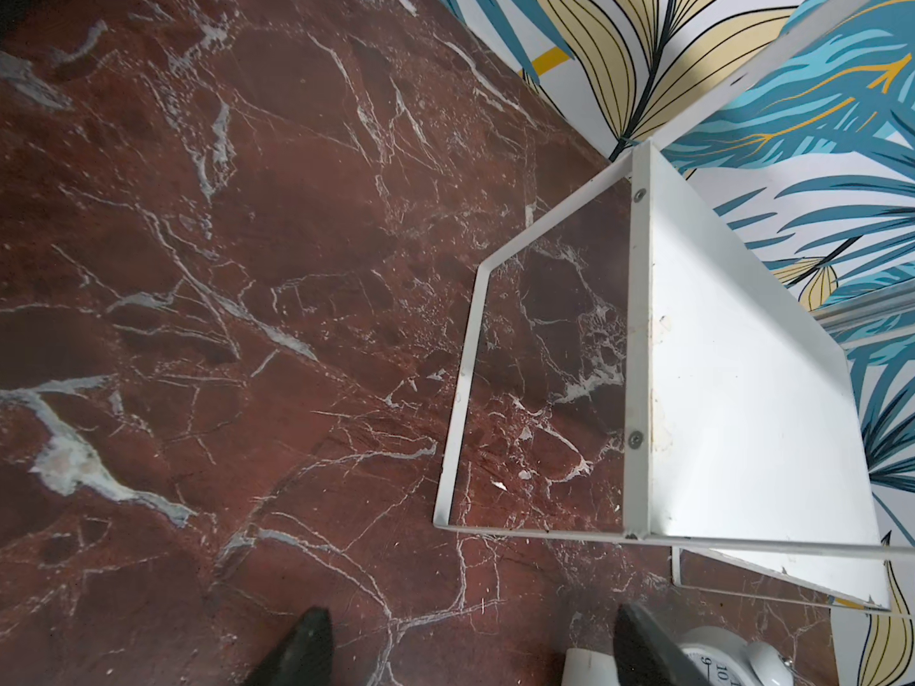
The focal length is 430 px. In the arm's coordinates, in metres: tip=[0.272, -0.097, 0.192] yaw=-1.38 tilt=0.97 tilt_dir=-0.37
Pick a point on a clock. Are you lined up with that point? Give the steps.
Clock: pixel (747, 672)
Going straight down, the gripper lands at: (268, 566)
Offset right in the picture ≈ 0.329 m
Offset up in the picture ≈ -0.082 m
Picture right, in the arm's axes = (cos(yaw), sin(yaw)) = (cos(-1.38), sin(-1.38)) = (0.190, -0.982)
Picture up, in the arm's axes = (-sin(yaw), cos(yaw)) = (0.982, 0.190)
Move = offset right × picture right + offset up × picture up = 0.329 × (0.190, -0.982) + (-0.082) × (0.982, 0.190) = (-0.018, -0.339) m
New position = tip + move = (0.272, -0.097) + (-0.018, -0.339) = (0.254, -0.436) m
Length of the move = √((-0.018)² + (-0.339)²) = 0.339 m
Lined up (within 0.02 m)? 0.339 ≥ 0.02, so no
